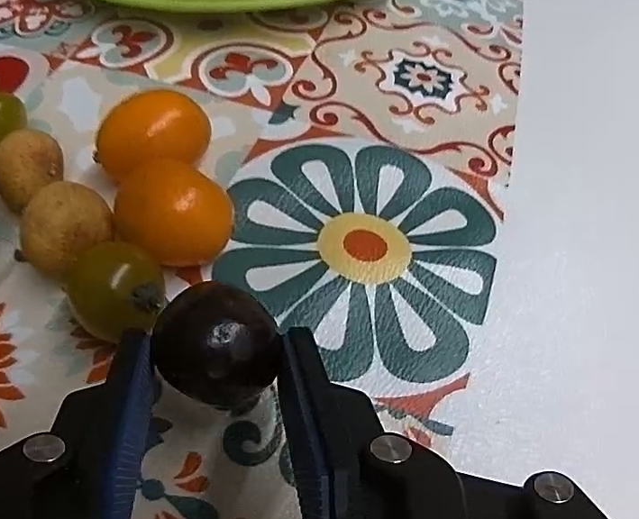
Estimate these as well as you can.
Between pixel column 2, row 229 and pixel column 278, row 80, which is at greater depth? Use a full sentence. Comparing how far pixel column 2, row 229 and pixel column 278, row 80 are from the camera, the farther is pixel column 278, row 80.
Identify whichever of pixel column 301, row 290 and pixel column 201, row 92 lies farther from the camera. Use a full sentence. Between pixel column 301, row 290 and pixel column 201, row 92, the one lying at greater depth is pixel column 201, row 92.
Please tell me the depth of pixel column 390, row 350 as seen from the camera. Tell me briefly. The depth of pixel column 390, row 350 is 157 mm.
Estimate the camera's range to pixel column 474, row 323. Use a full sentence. Seen from the camera, pixel column 474, row 323 lies at a depth of 164 mm.
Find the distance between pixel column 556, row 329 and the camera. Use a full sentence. Along the camera's viewing axis, pixel column 556, row 329 is 165 mm out.
